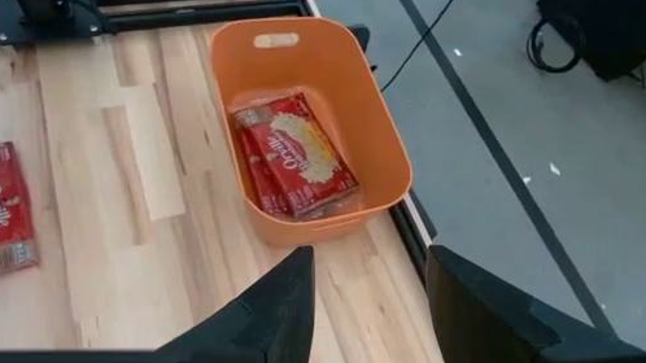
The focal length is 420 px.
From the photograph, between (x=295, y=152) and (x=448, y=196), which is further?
(x=448, y=196)

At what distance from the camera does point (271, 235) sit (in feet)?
1.573

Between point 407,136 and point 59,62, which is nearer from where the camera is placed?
point 59,62

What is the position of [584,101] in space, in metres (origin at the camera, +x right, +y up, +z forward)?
(1.351, 0.412, 2.126)

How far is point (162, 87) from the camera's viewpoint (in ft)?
1.956

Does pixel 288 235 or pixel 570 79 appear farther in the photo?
pixel 570 79

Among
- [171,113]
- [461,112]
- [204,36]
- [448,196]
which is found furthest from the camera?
[461,112]

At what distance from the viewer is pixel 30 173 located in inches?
19.76

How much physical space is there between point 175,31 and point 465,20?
1.986m

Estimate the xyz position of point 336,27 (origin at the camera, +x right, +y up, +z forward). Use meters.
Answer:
(0.018, 0.201, 0.553)

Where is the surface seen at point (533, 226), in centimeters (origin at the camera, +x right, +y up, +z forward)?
(86.4, -18.3, 168.8)

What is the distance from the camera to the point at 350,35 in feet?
1.793

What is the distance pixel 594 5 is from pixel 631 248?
123.4 cm

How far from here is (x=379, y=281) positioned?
52.6cm

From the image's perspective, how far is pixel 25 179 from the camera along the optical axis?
0.497 m

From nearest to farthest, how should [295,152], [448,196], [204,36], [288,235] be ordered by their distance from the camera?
1. [288,235]
2. [295,152]
3. [204,36]
4. [448,196]

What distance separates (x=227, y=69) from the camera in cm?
56.0

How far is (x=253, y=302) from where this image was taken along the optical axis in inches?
2.86

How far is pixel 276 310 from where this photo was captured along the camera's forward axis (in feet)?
0.228

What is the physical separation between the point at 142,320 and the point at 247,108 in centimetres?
28.6

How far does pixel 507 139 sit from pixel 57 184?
1.816m

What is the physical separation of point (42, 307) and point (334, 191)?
1.107 feet

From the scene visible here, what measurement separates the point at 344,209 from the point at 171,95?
28.9cm
